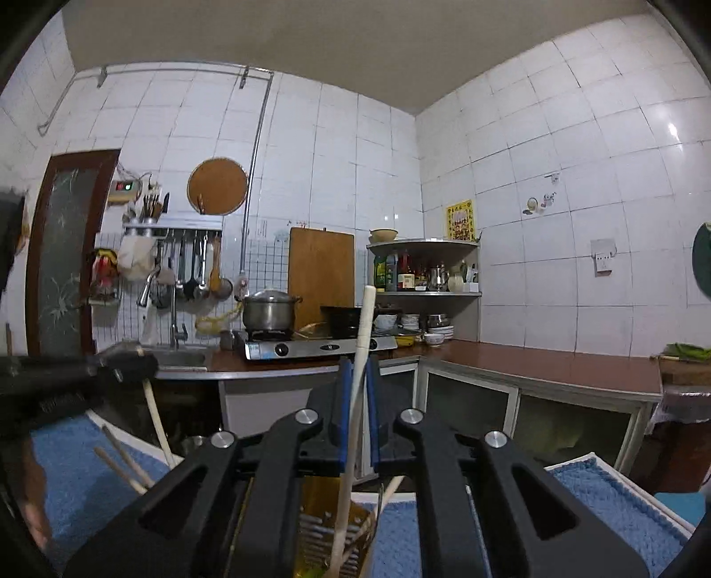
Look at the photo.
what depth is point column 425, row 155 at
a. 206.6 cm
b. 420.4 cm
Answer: a. 206.6 cm
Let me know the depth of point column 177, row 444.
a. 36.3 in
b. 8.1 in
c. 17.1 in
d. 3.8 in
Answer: a. 36.3 in
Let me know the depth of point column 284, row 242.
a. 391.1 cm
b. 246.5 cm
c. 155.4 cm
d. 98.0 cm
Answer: c. 155.4 cm
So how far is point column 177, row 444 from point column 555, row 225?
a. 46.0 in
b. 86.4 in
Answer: b. 86.4 in
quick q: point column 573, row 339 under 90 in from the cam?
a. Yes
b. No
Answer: a. Yes
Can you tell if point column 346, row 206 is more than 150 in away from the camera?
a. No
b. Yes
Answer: a. No
